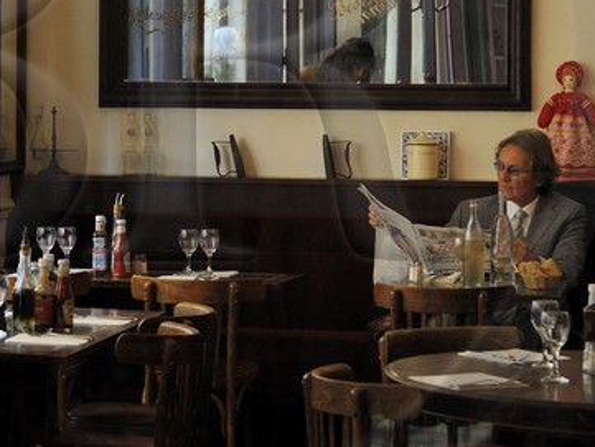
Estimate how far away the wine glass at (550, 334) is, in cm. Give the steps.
Edge pixels: (555, 302), (555, 377)
True size ≈ 19.2 cm
Apparent size = 377 − 302 = 75 px
Focal length ≈ 2490 px
Depth = focal length × true size ÷ apparent size = 2490 × 19.2 ÷ 75 = 637.4 cm
